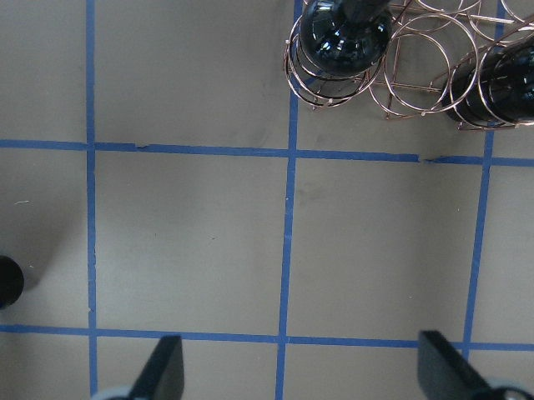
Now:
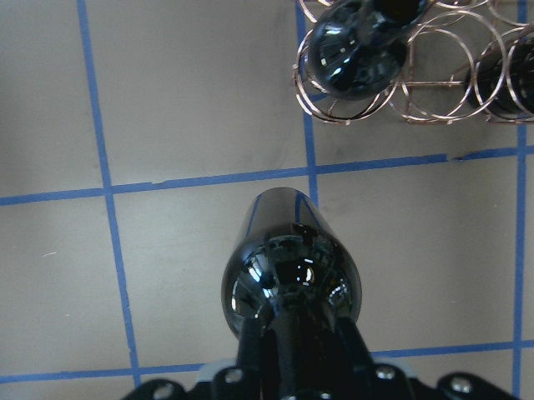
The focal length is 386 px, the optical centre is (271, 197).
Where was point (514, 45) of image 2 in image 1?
[486, 52]
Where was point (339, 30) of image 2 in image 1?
[329, 6]
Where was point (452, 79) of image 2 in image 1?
[431, 85]
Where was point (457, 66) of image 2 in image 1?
[437, 74]
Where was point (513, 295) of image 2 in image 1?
[465, 297]
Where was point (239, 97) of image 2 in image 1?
[232, 73]
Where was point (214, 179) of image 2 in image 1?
[197, 149]
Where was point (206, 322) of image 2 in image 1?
[169, 290]
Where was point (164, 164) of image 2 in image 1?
[150, 128]
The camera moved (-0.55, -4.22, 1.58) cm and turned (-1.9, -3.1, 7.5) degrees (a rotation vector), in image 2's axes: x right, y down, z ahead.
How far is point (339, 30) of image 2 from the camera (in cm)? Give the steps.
In image 1: (329, 6)
Lens distortion: small
Without the rotation = (329, 6) rotated by (1.9, 3.1, -7.5) degrees = (325, -19)
Disparity in y = -19 − 30 = -49 px
Pixels from centre = -19 − 197 = -216 px
Depth = (focal length × move down − pixels from centre × move ahead) / disparity = (386 × (-4.22) − (-216) × 1.58) / (-49) = (-1628.92 − (-341.28)) / (-49) = -1287.64 / (-49) = 26.3 cm
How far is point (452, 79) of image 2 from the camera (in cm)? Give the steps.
In image 1: (431, 85)
Lens distortion: small
Without the rotation = (431, 85) rotated by (1.9, 3.1, -7.5) degrees = (440, 46)
Disparity in y = 46 − 79 = -33 px
Pixels from centre = 46 − 197 = -151 px
Depth = (focal length × move down − pixels from centre × move ahead) / disparity = (386 × (-4.22) − (-151) × 1.58) / (-33) = (-1628.92 − (-238.58)) / (-33) = -1390.34 / (-33) = 42.1 cm
